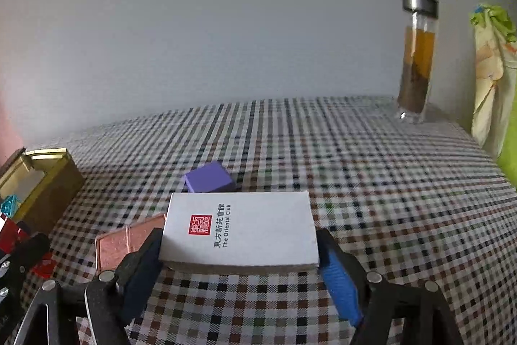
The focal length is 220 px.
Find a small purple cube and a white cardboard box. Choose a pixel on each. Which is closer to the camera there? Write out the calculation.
Small purple cube: pixel (211, 178), depth ≈ 19.7 cm
White cardboard box: pixel (239, 231), depth ≈ 10.0 cm
Depths: 10.0 < 19.7
Closer: white cardboard box
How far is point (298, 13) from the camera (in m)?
0.27
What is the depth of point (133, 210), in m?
0.20
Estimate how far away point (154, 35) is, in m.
0.30
